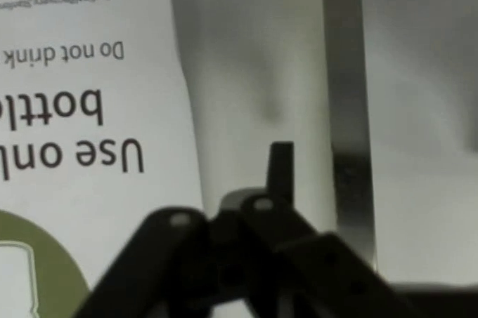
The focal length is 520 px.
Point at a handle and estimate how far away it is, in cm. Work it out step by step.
Pixel: (345, 35)
Edge pixels: (326, 66), (365, 64)
Size in the image = √((365 - 326)² + (66 - 64)²) = 39 px
Physical size ≈ 1.3 cm
Depth = focal length · physical size / size in the image = 520 · 1.3 / 39 = 17.3 cm
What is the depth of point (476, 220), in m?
0.190
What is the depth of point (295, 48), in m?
0.193
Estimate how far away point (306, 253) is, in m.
0.096
